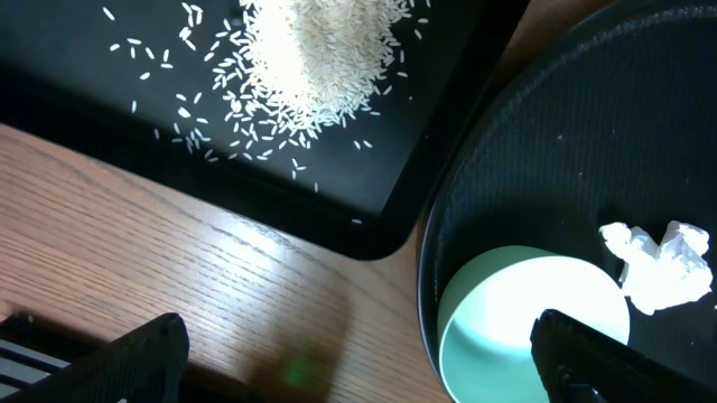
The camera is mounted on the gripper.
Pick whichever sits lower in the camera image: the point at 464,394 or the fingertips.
the point at 464,394
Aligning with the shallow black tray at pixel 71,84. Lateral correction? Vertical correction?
16.4 centimeters left and 4.2 centimeters up
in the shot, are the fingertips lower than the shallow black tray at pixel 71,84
yes
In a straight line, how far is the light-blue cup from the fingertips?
19.6 centimeters
